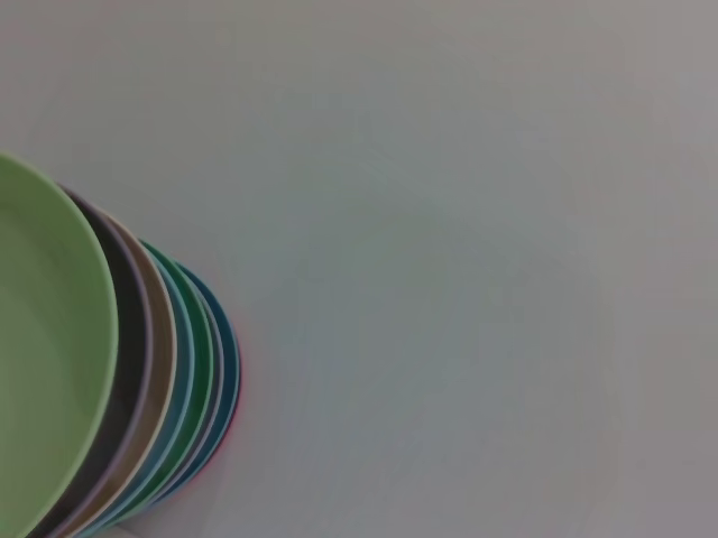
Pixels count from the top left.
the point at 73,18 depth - 602 mm.
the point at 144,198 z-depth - 559 mm.
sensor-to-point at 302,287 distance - 531 mm.
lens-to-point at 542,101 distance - 542 mm.
